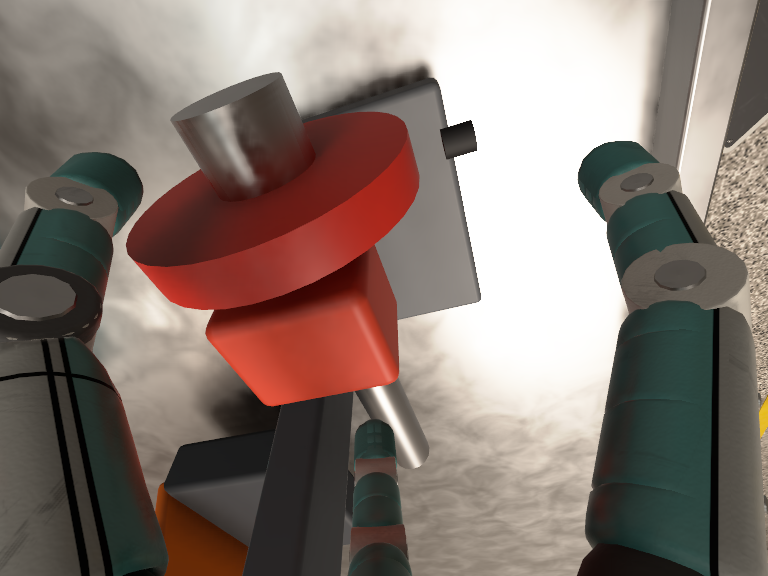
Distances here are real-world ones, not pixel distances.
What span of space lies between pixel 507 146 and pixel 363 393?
0.200m

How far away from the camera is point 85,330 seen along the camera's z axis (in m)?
0.065

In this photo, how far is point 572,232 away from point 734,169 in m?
1.255

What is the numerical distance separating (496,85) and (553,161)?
0.072 m

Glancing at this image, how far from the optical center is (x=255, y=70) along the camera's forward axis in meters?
0.249

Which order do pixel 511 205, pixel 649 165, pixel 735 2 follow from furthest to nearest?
pixel 511 205 > pixel 735 2 > pixel 649 165

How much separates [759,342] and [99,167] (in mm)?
2272

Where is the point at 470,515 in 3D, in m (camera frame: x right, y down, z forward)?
(0.154, 0.405, 0.700)

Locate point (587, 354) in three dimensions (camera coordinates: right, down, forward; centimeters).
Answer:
(21.9, 7.2, 42.3)

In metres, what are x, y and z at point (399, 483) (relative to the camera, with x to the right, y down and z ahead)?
(0.024, 0.308, 0.619)

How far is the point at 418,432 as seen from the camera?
234 mm

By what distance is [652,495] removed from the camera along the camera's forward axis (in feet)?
0.156

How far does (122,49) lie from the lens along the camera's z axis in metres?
0.241

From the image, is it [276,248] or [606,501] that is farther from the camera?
[276,248]

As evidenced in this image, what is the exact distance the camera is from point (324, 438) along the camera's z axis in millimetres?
217

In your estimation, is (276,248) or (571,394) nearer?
(276,248)

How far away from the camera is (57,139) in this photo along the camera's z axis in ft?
0.907

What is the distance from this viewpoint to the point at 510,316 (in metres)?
0.387

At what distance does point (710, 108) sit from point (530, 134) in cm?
10.0

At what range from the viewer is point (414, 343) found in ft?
1.350

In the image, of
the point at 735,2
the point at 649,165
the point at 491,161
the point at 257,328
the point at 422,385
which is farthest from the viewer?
the point at 422,385

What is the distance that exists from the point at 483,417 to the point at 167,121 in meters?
0.454

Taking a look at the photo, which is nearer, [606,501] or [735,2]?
[606,501]
